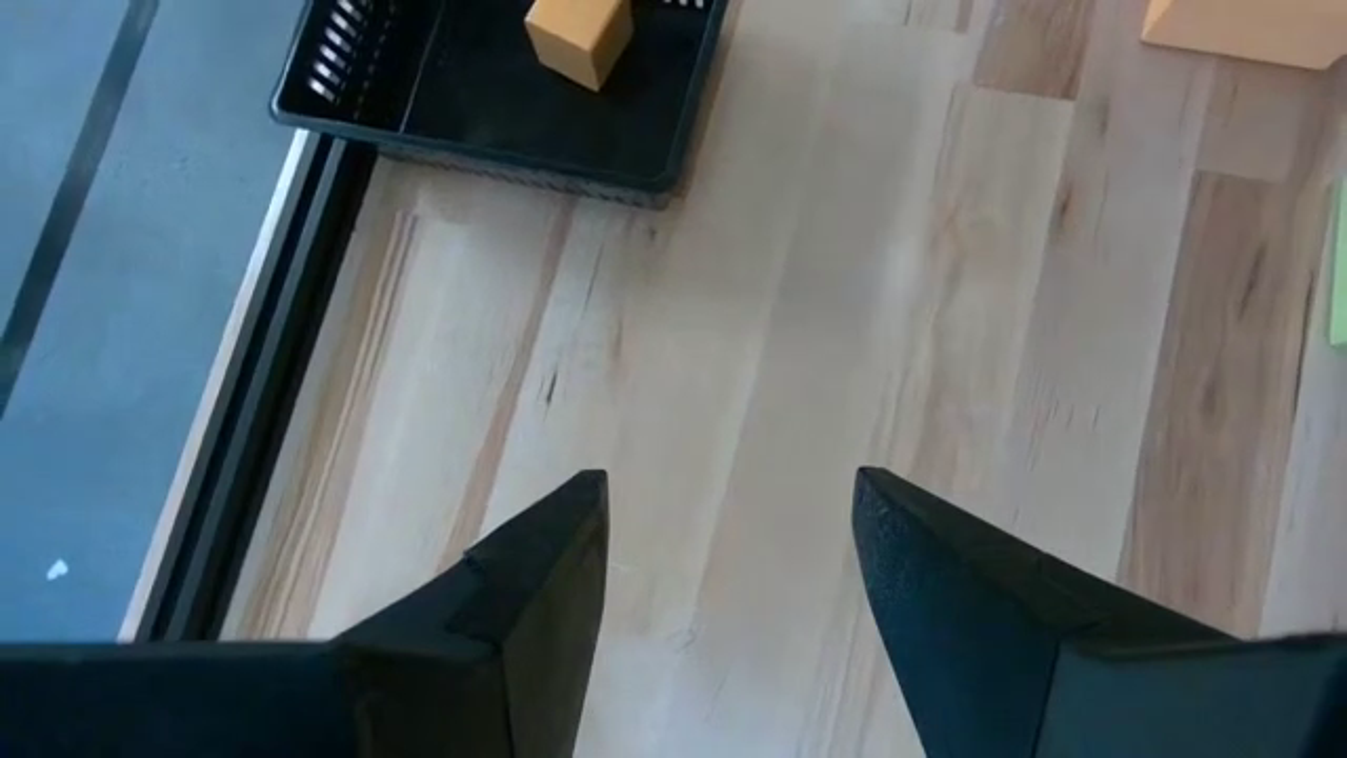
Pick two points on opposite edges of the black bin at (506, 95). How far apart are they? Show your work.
True size: about 15.6 cm
Opposite edges: (272, 103), (699, 103)
Apparent size = 699 - 272 = 427 px
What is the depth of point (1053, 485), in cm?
23.5
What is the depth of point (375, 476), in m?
0.274
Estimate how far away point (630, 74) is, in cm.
28.3
